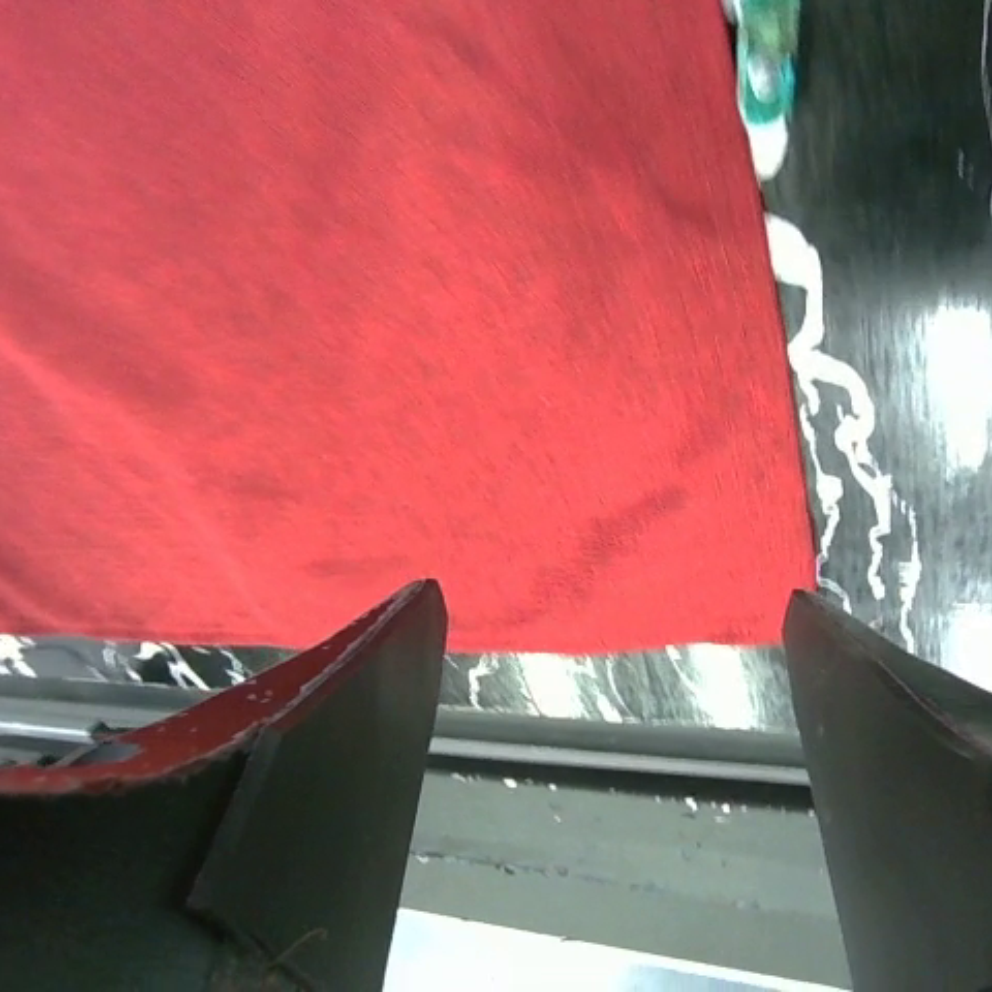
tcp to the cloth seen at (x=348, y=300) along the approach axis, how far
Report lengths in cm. 13.1
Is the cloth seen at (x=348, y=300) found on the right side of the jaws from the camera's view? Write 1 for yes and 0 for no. 0
